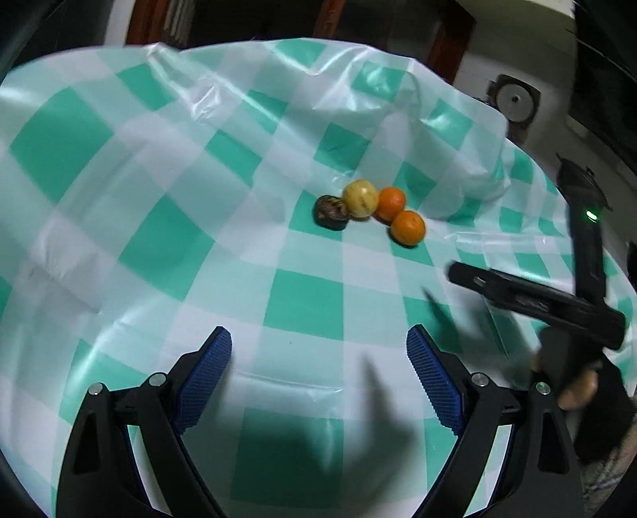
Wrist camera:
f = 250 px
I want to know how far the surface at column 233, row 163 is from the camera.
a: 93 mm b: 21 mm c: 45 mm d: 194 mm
d: 194 mm

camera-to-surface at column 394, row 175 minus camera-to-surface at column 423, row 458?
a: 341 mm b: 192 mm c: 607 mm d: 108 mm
b: 192 mm

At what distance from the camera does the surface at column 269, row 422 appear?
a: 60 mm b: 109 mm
b: 109 mm

